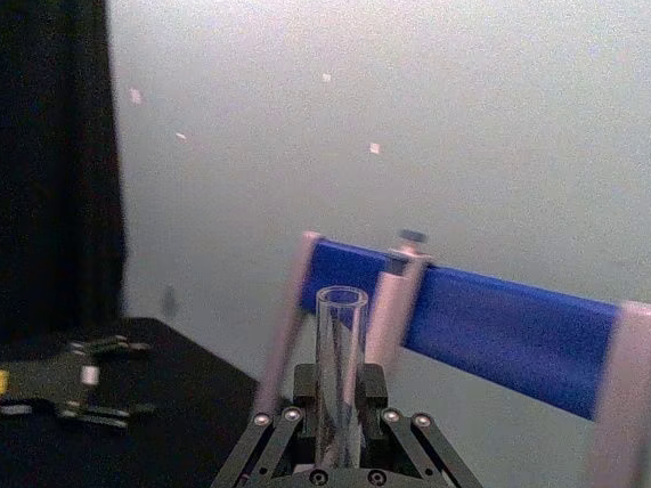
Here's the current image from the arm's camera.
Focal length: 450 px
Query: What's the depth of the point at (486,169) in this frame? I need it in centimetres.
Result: 42.1 cm
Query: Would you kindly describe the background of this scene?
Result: There is a pale, plain wall with a few small light marks on it, and a dark curtain-like area at the left.
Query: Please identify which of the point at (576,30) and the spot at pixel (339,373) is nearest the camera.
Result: the spot at pixel (339,373)
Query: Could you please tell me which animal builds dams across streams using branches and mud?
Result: Beavers build dams across streams using branches and mud.
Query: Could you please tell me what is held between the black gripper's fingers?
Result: A clear, tube-shaped glass
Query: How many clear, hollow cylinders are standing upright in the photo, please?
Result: Just one
